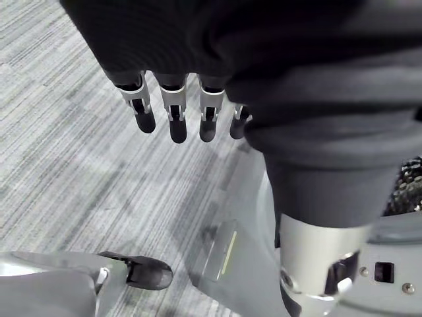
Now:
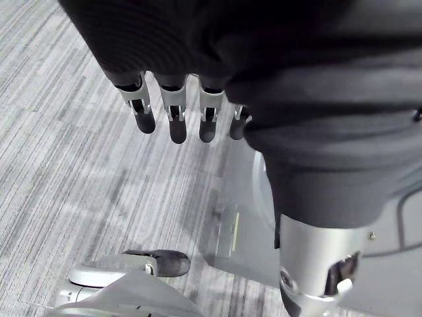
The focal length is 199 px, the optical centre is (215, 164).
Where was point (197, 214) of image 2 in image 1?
[190, 224]
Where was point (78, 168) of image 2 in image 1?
[75, 150]
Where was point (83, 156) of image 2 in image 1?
[83, 139]
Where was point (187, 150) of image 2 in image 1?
[193, 156]
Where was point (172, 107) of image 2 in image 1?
on the gripper
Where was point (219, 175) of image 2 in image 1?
[223, 188]
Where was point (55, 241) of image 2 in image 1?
[30, 224]
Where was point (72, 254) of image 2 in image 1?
[44, 241]
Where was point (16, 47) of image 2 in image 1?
[43, 21]
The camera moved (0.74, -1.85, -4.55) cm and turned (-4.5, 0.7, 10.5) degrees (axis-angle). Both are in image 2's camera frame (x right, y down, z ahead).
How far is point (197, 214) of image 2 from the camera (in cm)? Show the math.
Same point in image 1: (190, 224)
Lens distortion: small
Corrected for the turn = (190, 224) rotated by (4.5, -0.7, -10.5) degrees = (198, 211)
Shift in y = 211 - 214 = -3 px, too small to triangulate
Depth by eye ≈ 59.8 cm
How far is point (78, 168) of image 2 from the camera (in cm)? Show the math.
Same point in image 1: (75, 150)
Lens distortion: small
Corrected for the turn = (75, 150) rotated by (4.5, -0.7, -10.5) degrees = (69, 160)
Shift in x = 69 - 78 = -9 px, too small to triangulate
Depth by eye ≈ 56.2 cm
